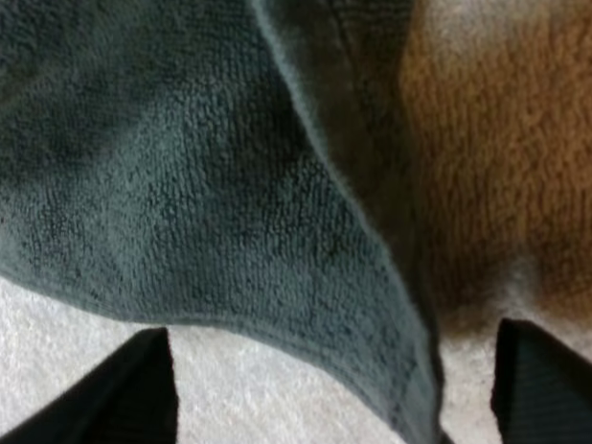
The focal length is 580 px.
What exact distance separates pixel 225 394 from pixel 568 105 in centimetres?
13.3

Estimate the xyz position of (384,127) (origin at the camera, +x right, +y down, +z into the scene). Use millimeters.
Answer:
(18, -19, 120)

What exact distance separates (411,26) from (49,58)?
3.44 inches

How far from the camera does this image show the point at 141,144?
14.1 centimetres

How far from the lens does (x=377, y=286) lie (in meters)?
0.130

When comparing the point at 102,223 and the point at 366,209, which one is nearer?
the point at 366,209

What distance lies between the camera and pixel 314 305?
0.137 meters

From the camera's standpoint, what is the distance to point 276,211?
0.437 feet

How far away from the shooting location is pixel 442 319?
0.145 meters

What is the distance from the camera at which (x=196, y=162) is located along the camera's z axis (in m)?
0.133

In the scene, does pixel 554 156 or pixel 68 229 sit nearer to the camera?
pixel 554 156

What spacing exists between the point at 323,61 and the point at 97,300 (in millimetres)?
95

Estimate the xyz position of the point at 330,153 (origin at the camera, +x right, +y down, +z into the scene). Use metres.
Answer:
(0.007, -0.014, 0.120)

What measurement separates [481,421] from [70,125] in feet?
0.429

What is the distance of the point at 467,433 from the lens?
15.5 cm

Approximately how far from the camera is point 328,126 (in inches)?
4.63

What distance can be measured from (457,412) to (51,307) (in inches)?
5.83

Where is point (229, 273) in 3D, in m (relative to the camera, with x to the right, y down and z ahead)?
(-0.016, 0.013, 0.144)

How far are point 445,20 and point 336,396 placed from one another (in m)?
0.106

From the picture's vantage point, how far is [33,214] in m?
0.163

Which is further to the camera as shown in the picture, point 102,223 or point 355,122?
point 102,223
